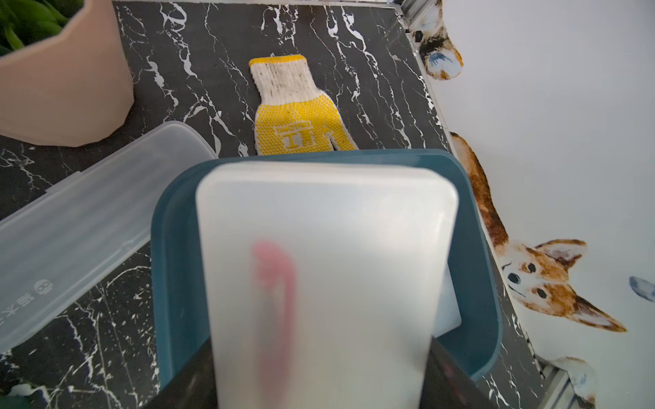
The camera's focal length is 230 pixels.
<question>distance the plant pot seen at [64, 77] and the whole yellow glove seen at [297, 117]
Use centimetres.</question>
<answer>20.2 cm</answer>
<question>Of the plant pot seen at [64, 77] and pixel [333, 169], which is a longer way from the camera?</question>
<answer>The plant pot seen at [64, 77] lies farther out.</answer>
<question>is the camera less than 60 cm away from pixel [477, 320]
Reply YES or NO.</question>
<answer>YES</answer>
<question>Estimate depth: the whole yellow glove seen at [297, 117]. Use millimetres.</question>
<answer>Approximately 293 mm.</answer>
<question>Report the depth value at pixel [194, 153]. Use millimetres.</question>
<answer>Pixel [194, 153] sits about 230 mm away.</answer>
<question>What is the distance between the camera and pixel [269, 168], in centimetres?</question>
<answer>I'd estimate 6.4 cm.</answer>
